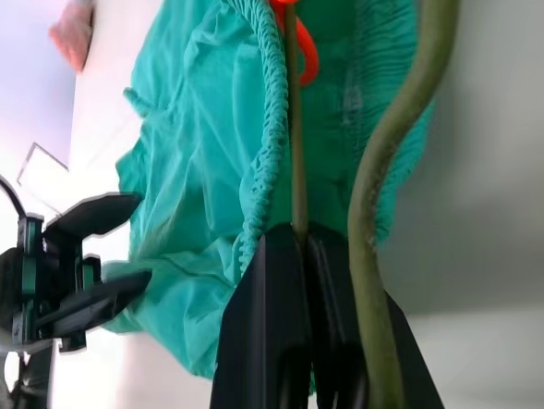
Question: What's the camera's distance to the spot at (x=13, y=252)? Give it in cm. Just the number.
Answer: 22.2

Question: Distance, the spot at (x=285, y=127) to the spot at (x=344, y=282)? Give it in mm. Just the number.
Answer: 46

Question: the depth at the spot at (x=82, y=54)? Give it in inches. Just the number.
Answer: 25.3

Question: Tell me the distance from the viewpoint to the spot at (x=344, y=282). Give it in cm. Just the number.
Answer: 6.4

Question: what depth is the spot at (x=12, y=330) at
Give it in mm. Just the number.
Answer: 213

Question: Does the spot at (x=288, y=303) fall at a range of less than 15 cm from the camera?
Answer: Yes

